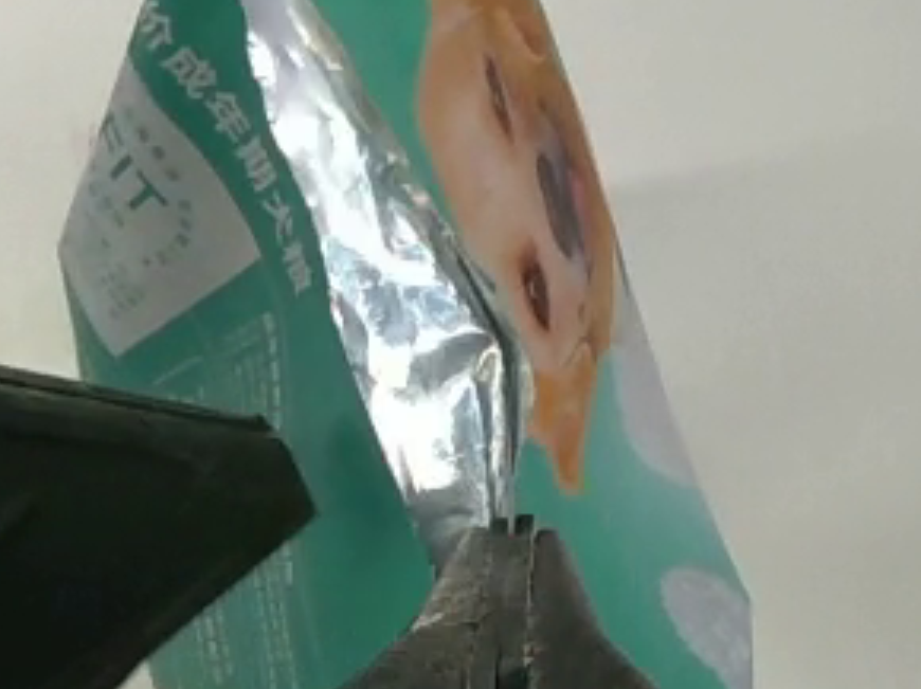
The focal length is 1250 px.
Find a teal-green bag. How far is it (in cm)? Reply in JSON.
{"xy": [344, 236], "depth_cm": 15.5}
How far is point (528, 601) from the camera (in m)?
0.120
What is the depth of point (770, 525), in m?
0.522
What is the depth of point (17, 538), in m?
0.132
